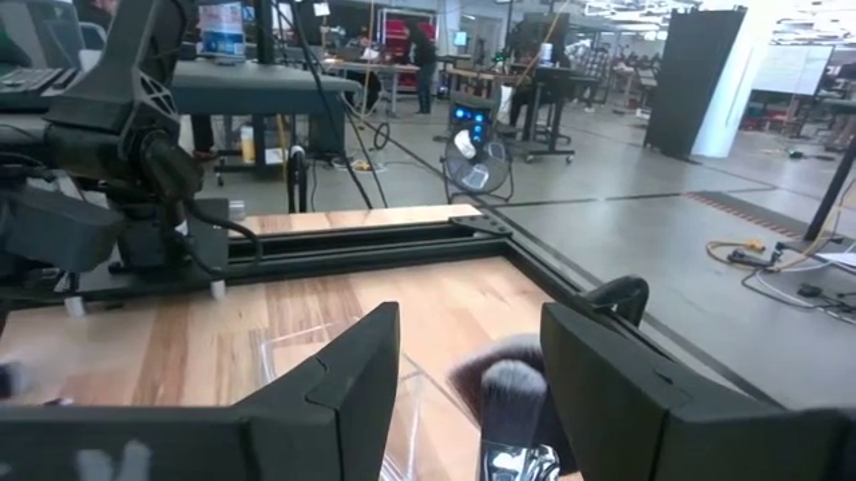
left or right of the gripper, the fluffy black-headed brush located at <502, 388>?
right

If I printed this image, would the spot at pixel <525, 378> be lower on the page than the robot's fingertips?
yes

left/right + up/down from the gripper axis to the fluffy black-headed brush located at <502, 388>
right 13 mm, down 40 mm

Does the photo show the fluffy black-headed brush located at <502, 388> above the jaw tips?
no

